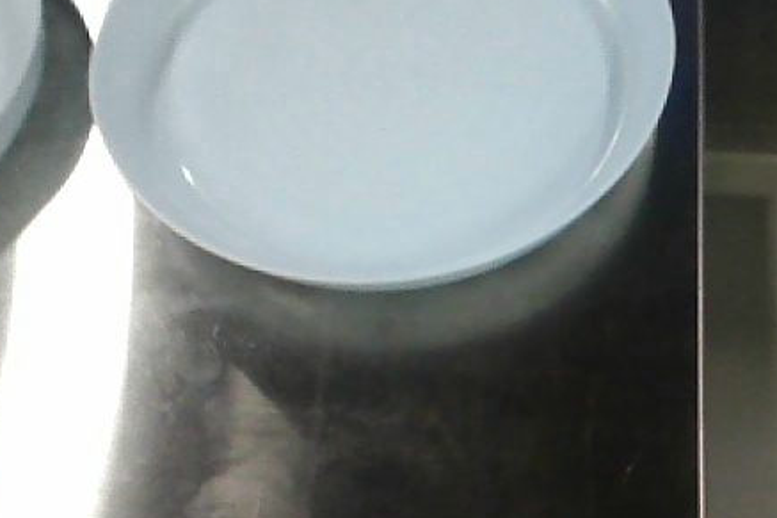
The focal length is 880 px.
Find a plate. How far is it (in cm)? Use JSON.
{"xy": [349, 130], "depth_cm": 30.4}
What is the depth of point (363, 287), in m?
0.260
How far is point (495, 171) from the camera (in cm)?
29.4
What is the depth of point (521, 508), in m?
0.242
